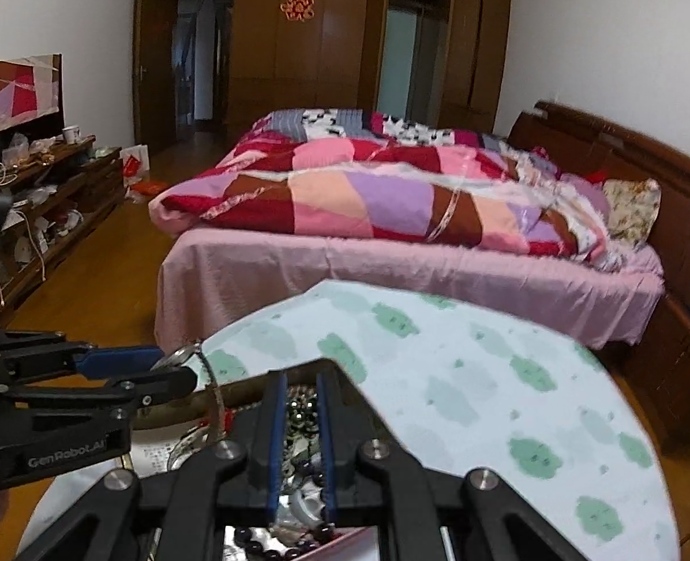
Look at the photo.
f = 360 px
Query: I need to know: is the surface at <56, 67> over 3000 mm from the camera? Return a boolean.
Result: False
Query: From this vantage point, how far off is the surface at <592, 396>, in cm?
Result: 35.2
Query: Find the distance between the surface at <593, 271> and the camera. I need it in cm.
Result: 108.2
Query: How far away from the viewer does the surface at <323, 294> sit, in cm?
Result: 46.9
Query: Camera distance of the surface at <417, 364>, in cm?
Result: 37.8
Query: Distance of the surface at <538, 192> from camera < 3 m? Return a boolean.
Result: True
